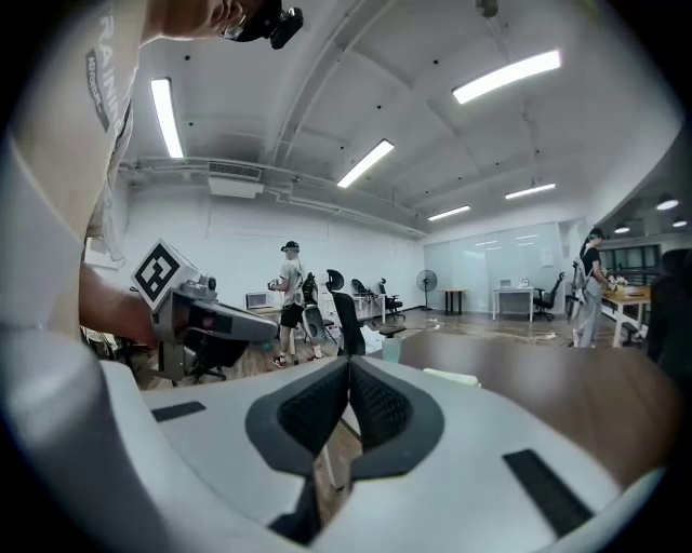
Estimate the real-world distance between the point at [369, 307] and the point at [321, 219].
Answer: 2.62 meters
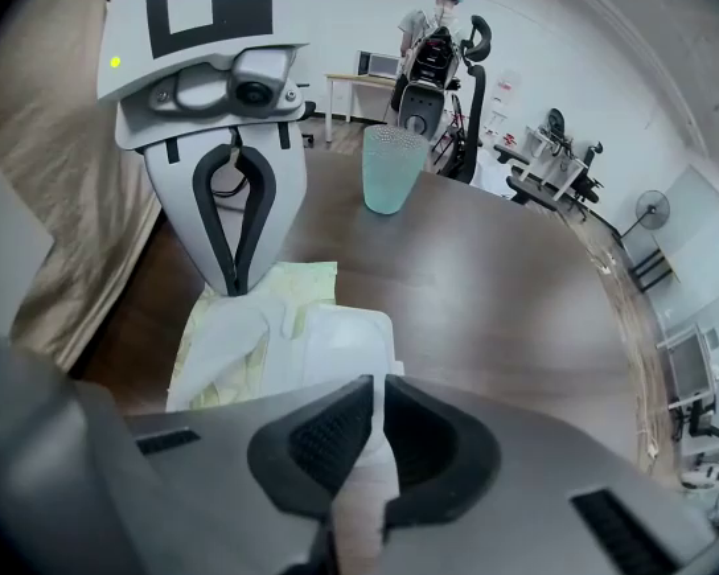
Estimate the real-world distance between the point at [279, 106] and the point at [467, 160].
Answer: 0.88 meters
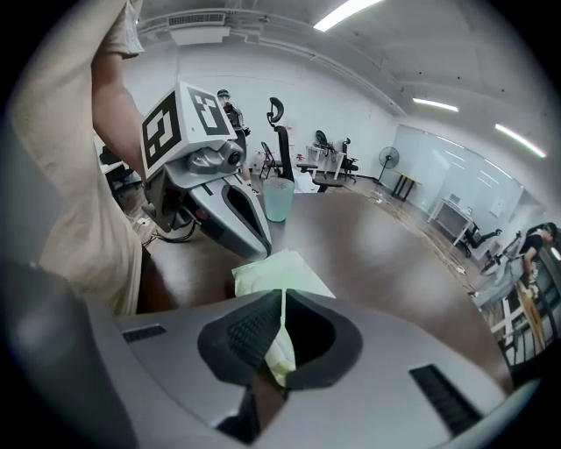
Estimate the real-world distance between the point at [253, 200] and the point at [308, 218].
Answer: 0.24 meters
